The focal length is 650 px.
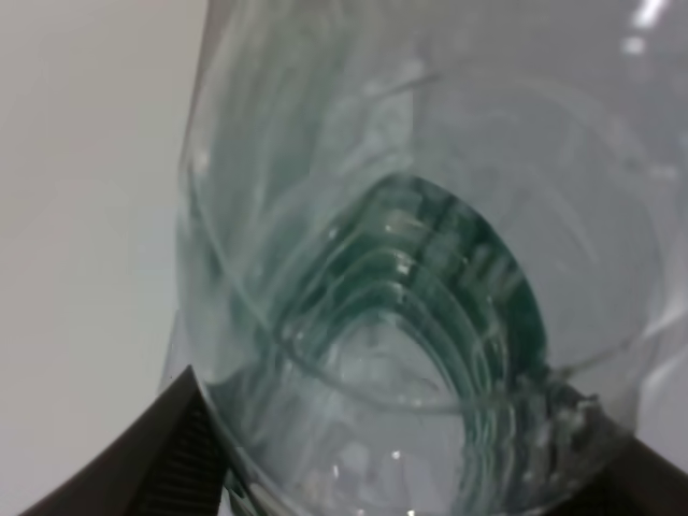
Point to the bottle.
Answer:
[409,270]

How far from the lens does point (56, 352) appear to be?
242 millimetres

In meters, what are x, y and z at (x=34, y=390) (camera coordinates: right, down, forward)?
(-0.113, 0.048, 0.240)

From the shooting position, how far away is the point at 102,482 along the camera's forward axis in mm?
94

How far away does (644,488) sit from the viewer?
0.096 m

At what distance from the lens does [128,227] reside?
246 mm

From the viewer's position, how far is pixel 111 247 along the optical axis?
0.243 metres

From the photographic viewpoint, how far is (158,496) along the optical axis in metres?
0.100

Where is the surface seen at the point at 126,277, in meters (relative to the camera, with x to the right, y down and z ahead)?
(-0.085, 0.007, 0.254)

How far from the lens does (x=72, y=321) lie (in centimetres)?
24.3

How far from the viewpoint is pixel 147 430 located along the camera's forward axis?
0.341 feet
